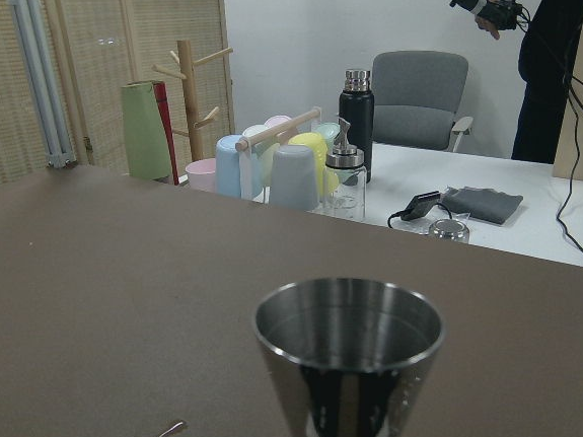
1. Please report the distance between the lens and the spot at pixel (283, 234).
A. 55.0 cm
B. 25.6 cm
A
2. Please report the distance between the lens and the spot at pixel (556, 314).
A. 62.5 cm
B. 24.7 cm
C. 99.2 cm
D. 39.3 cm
D
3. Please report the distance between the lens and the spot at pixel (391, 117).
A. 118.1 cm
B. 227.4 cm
B
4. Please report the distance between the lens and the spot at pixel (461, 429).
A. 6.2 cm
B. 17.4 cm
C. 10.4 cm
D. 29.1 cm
D
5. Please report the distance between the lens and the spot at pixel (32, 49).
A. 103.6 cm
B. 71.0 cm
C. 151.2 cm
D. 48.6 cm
B
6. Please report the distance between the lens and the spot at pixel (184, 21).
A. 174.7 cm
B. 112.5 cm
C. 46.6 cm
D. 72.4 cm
A
